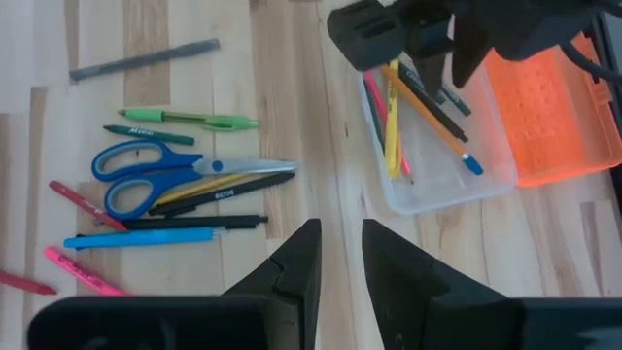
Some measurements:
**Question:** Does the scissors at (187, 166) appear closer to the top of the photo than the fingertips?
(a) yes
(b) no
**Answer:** a

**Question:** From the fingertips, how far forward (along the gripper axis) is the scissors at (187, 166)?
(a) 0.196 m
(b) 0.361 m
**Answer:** a

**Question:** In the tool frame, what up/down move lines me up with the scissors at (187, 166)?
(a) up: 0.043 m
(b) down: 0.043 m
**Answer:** b

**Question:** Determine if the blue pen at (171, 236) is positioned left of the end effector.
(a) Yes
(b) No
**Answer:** a

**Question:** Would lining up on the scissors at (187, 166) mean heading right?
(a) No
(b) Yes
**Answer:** a

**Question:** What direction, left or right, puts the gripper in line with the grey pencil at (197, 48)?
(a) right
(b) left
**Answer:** b

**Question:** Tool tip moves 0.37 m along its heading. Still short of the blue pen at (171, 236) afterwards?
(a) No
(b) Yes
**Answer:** a

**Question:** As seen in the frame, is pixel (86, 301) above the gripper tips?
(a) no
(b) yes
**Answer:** a

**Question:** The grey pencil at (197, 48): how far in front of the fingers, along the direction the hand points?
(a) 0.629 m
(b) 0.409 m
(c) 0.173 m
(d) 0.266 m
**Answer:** d

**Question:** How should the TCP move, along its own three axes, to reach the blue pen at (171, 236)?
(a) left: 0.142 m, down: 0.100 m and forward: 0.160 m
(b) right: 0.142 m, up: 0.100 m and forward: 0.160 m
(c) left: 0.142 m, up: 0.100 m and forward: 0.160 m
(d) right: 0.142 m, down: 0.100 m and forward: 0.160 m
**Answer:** a

